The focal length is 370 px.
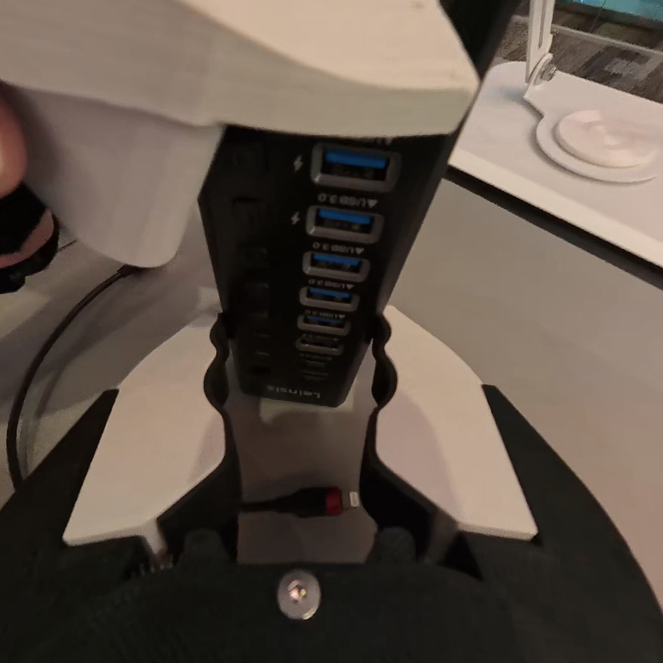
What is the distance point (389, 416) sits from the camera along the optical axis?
0.084 metres

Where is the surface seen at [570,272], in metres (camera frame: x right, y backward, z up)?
(0.135, -0.223, 0.034)

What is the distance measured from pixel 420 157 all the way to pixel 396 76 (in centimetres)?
3.2

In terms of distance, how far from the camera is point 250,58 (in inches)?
1.39

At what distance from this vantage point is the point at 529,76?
29.3cm

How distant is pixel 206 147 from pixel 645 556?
7.86 inches

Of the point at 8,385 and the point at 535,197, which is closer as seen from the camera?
the point at 8,385

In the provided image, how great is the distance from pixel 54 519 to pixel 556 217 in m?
0.286

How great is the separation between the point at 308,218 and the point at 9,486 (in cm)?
17.5

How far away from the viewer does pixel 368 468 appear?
75 millimetres

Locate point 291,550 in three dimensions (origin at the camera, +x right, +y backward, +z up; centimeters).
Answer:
(-1.6, -14.5, -8.5)

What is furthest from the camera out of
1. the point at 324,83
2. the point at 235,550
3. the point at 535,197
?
the point at 535,197

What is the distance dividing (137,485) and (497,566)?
6.2cm

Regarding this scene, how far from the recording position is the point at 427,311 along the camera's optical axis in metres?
0.206

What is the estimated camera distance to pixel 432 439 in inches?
3.14

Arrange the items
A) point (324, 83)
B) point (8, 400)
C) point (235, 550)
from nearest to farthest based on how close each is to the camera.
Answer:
point (324, 83) → point (235, 550) → point (8, 400)

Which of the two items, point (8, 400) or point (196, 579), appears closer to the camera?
point (196, 579)

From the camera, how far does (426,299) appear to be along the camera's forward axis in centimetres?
21.1

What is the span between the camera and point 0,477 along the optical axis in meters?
0.153

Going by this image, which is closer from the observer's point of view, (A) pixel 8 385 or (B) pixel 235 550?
(B) pixel 235 550

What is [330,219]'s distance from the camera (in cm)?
8.4

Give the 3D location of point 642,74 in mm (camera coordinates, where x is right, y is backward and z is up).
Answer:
(1411, -1824, 1176)

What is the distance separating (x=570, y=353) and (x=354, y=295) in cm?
14.5
